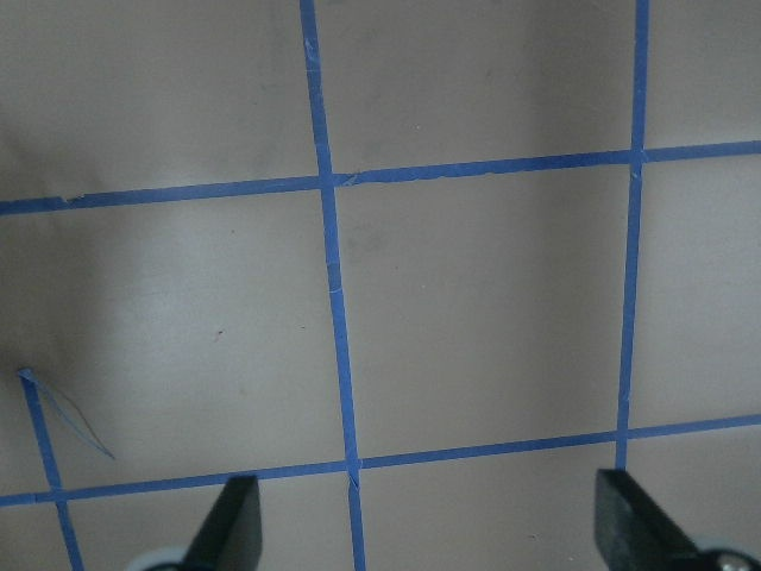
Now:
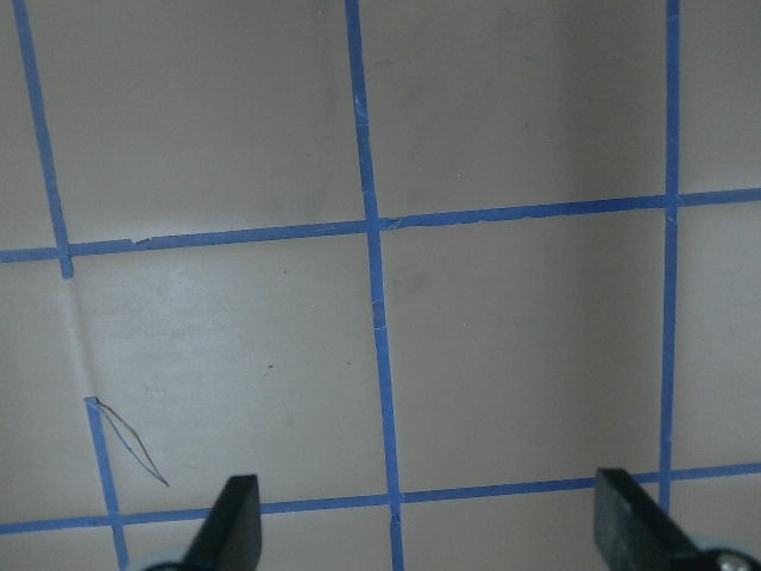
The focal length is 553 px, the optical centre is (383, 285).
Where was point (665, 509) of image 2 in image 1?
[622, 468]
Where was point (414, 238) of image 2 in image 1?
[371, 195]
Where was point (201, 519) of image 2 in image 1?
[151, 492]
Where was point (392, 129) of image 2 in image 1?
[346, 76]
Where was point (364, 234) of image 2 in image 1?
[317, 191]
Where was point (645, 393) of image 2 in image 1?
[605, 353]
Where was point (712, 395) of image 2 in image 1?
[671, 355]
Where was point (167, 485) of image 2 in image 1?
[112, 458]
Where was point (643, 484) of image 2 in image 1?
[602, 444]
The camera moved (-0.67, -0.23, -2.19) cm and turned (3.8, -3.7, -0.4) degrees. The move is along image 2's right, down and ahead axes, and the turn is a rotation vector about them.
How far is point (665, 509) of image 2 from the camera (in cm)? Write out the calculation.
Match in image 1: (622, 468)
Lens distortion: small
With the camera's turn undone = (622, 468) rotated by (-3.8, 3.7, 0.4) degrees = (671, 518)
Shift in y = 518 - 509 = 9 px, too small to triangulate
Depth by eye ≈ 49.0 cm
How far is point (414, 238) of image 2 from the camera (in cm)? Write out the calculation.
Match in image 1: (371, 195)
Lens distortion: small
With the camera's turn undone = (371, 195) rotated by (-3.8, 3.7, 0.4) degrees = (407, 232)
Shift in x = 407 - 414 = -7 px, too small to triangulate
Depth by eye ≈ 44.0 cm
